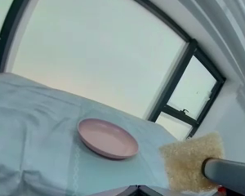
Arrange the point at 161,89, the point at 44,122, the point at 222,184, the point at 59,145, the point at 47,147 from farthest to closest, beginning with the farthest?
the point at 161,89 > the point at 44,122 > the point at 59,145 > the point at 47,147 > the point at 222,184

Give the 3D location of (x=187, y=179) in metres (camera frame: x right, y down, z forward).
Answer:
(0.076, 0.093, 0.111)

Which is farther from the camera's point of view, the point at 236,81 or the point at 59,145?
the point at 236,81

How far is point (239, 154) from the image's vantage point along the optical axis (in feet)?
4.506

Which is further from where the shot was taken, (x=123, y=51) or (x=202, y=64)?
(x=202, y=64)

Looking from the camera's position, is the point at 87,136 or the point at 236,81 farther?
the point at 236,81

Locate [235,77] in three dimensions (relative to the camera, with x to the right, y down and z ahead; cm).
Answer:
(161.0, -38.5, 138.7)

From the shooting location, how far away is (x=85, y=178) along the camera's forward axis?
0.256m

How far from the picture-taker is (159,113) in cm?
143.5

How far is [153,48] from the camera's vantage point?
4.254 feet

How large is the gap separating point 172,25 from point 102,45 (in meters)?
0.781

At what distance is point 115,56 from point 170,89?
0.709 metres

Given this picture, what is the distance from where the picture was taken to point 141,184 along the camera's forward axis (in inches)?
11.93

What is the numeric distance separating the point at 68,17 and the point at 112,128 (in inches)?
42.76

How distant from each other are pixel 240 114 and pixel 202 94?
35.67 inches

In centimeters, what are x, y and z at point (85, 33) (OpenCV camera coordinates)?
(-34.5, -60.4, 110.6)

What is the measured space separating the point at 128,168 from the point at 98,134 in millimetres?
199

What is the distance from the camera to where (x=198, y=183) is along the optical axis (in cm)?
10.1

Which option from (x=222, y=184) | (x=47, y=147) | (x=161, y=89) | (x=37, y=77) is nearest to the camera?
(x=222, y=184)

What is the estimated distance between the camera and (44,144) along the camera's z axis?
0.308 meters

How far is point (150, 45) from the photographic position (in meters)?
1.281

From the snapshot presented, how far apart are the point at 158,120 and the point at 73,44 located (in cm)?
128.7

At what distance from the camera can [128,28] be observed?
118.6 centimetres
